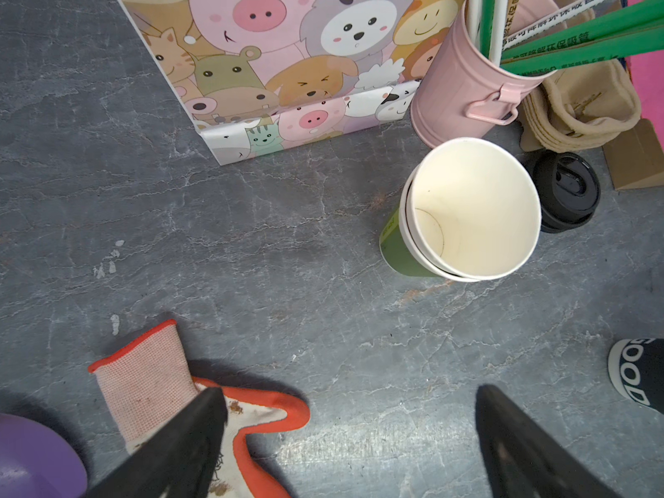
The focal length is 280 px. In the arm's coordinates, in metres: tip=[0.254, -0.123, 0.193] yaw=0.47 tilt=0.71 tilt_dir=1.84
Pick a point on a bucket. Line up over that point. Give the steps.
Bucket: pixel (468, 97)
Where the gripper would land: (312, 346)
Gap right in the picture ≈ 0.129 m
Gap up in the picture ≈ 0.203 m
Picture right, in the arm's axes = (cos(yaw), sin(yaw)) = (cos(0.47), sin(0.47)) = (0.892, 0.453)
Picture up, in the arm's axes = (-sin(yaw), cos(yaw)) = (-0.453, 0.892)
Move = gap right × picture right + gap up × picture up = 0.129 × (0.892, 0.453) + 0.203 × (-0.453, 0.892) = (0.023, 0.240) m
Goal = tip + move = (0.254, -0.123) + (0.023, 0.240) = (0.277, 0.117) m
Length of the move = √(0.023² + 0.240²) = 0.241 m
Lined up before the move (within 0.02 m)? 0.241 ≥ 0.02, so no
